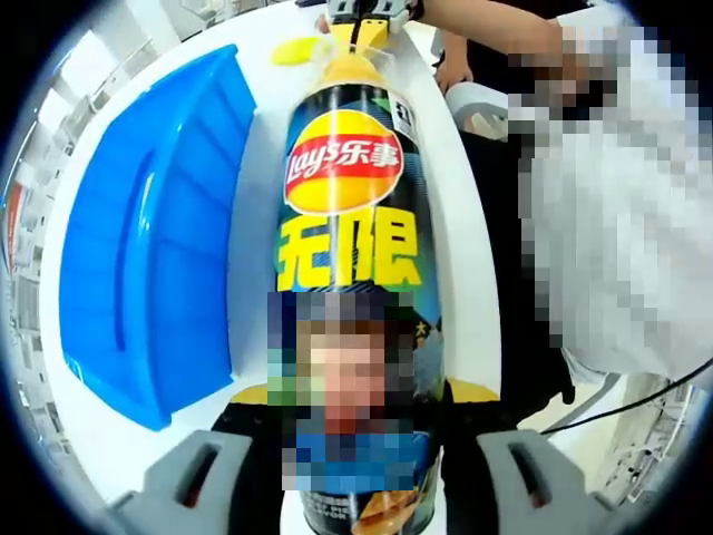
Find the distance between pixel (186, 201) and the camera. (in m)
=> 0.085 meters
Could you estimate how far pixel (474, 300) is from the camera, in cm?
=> 12.8 centimeters
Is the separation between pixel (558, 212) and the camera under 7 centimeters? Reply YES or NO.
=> NO
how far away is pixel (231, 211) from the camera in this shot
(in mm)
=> 136 millimeters
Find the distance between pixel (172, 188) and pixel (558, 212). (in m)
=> 0.279 meters
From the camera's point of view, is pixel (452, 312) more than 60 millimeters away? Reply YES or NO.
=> YES
